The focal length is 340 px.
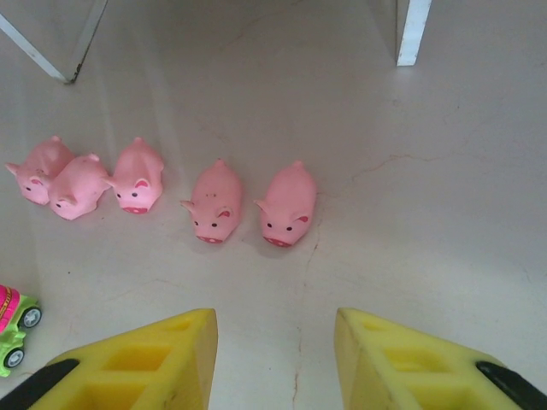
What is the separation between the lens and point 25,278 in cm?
23.3

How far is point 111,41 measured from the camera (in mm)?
305

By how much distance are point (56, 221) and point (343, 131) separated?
216 millimetres

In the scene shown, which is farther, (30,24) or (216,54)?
(30,24)

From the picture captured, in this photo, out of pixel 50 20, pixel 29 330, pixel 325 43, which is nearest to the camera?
pixel 29 330

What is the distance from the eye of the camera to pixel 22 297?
0.690 ft

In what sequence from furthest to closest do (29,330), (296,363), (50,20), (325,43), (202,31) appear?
(50,20) > (202,31) > (325,43) > (29,330) > (296,363)

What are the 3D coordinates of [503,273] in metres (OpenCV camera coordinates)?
(0.124, 0.037, 0.178)

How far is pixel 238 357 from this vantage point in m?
0.19

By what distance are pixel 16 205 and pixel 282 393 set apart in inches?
9.47

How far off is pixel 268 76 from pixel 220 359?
0.20 metres

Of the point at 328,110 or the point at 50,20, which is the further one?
the point at 50,20

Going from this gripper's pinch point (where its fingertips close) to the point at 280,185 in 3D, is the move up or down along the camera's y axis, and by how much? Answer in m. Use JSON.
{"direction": "up", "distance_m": 0.045}

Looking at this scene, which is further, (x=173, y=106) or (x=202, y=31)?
(x=202, y=31)

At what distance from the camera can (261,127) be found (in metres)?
0.24

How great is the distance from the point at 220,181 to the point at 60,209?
0.12 metres

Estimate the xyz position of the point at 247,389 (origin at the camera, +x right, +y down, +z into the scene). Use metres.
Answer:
(-0.013, 0.100, 0.182)

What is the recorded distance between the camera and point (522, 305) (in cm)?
17.2

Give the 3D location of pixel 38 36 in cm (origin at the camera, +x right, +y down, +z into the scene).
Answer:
(-23.1, -16.6, 32.8)

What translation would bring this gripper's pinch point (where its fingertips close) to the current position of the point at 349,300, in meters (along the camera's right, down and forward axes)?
(0.042, 0.020, 0.095)

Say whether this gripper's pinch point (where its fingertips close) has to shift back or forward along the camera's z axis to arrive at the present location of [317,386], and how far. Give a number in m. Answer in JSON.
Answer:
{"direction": "forward", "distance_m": 0.082}

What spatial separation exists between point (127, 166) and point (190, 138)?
51mm

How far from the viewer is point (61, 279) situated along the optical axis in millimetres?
227

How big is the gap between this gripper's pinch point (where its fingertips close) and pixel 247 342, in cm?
10.8

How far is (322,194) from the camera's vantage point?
8.41 inches

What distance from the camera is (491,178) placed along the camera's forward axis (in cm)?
19.7

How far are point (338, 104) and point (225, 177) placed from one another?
9.7 centimetres
